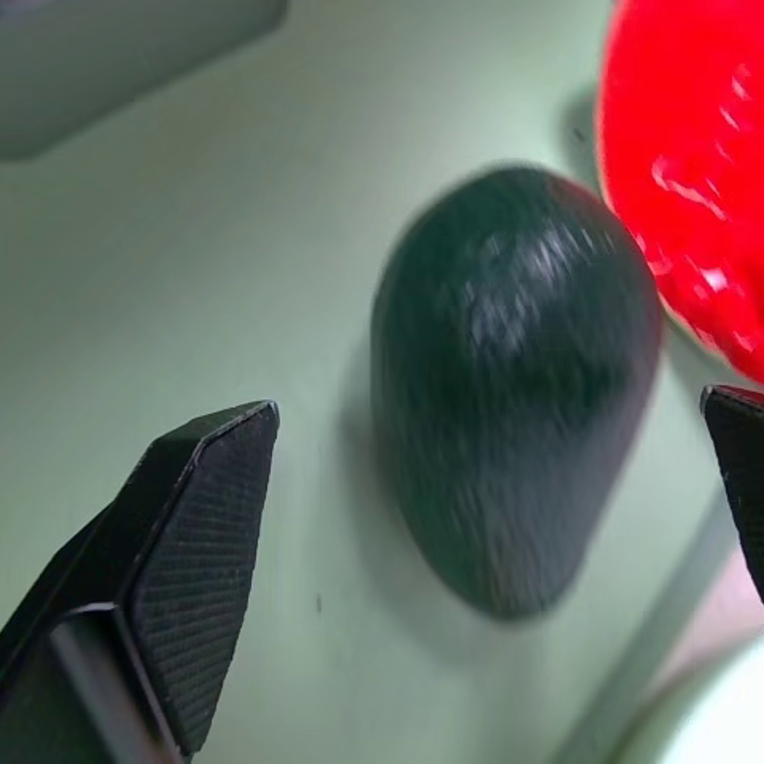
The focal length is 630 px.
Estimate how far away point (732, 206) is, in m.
0.153
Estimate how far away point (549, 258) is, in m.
0.097
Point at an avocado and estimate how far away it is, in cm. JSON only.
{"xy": [511, 408], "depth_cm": 9.7}
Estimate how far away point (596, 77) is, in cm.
17.9
